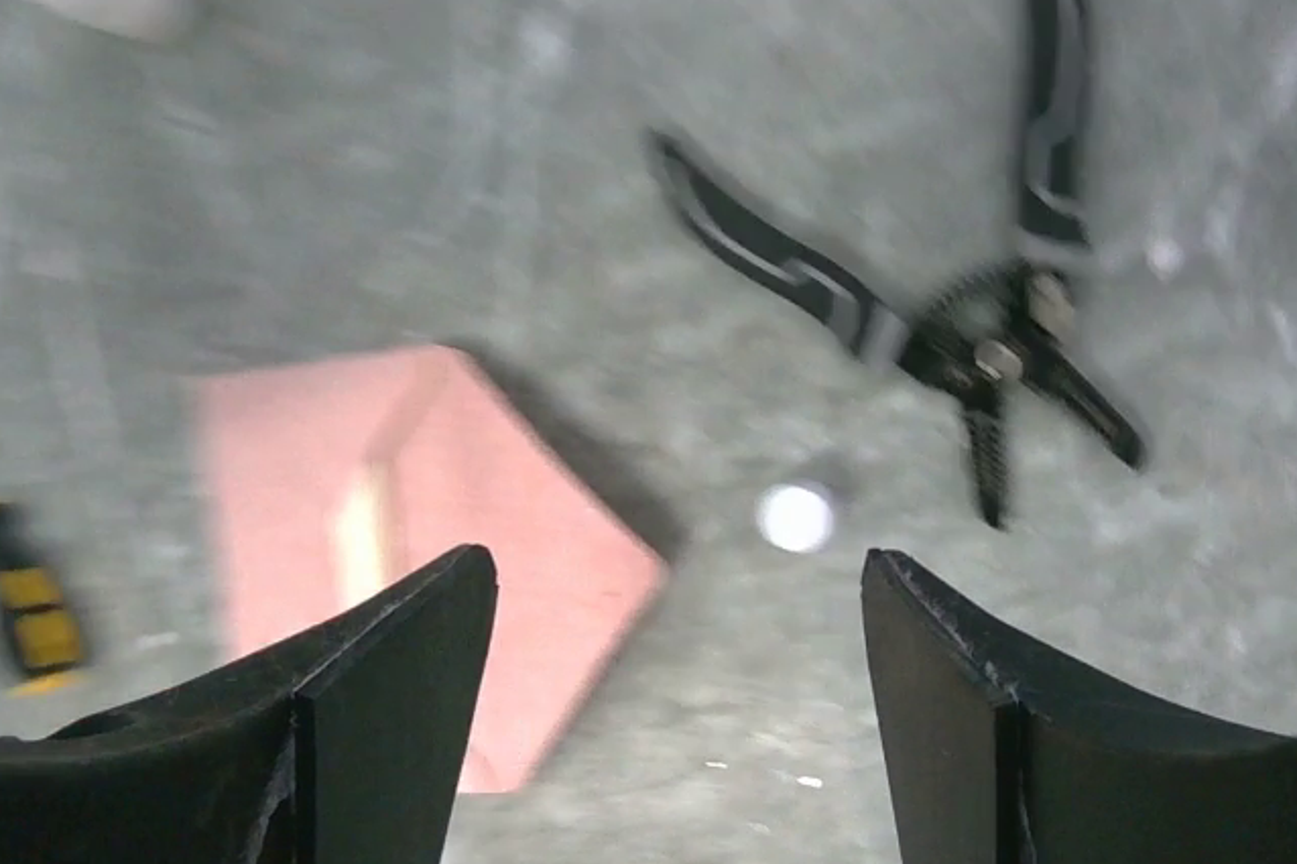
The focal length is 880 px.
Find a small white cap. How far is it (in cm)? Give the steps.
Position in the image: (795, 509)
Endpoints: (757, 517), (834, 517)
Size in pixels = 834 − 757 = 77 px
True size ≈ 2.3 cm
Depth = focal length × true size / size in pixels = 880 × 2.3 / 77 = 26.3 cm
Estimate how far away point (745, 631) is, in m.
0.293
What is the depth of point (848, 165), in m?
0.271
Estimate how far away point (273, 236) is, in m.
0.329
